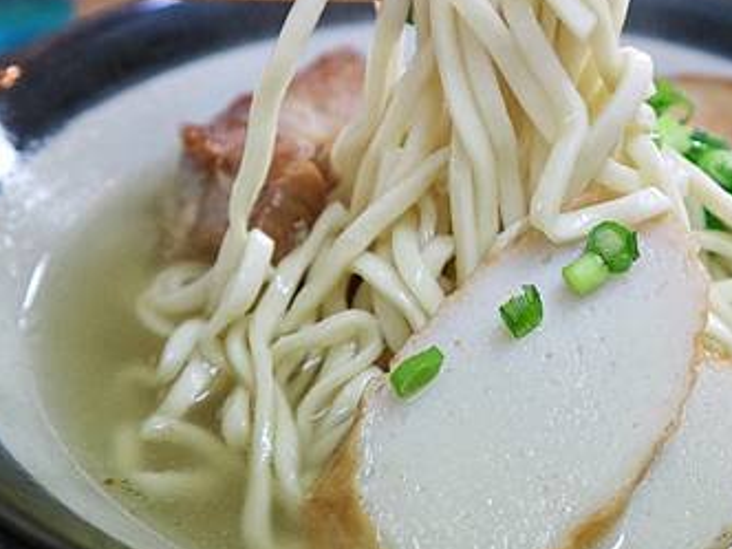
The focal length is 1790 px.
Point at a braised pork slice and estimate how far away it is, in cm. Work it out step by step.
Pixel: (287, 170)
Edge pixels: (170, 250), (362, 71)
Size in the image = √((362 − 170)² + (250 − 71)²) = 262 px
Physical size ≈ 4.3 cm
Distance = focal length × physical size / size in the image = 1790 × 4.3 / 262 = 29.4 cm
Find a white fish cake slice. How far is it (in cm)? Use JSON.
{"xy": [514, 431], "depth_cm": 23.9}
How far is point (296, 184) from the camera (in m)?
0.283
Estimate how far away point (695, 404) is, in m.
0.245
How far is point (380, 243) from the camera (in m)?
0.269
